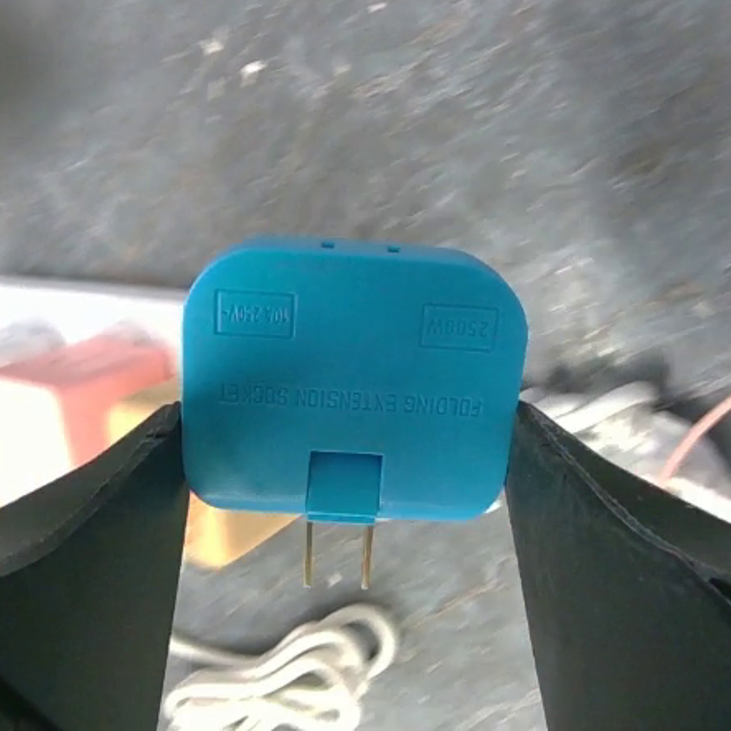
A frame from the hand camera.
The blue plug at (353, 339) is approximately 62 millimeters in width.
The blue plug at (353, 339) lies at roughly 131 millimeters from the camera.
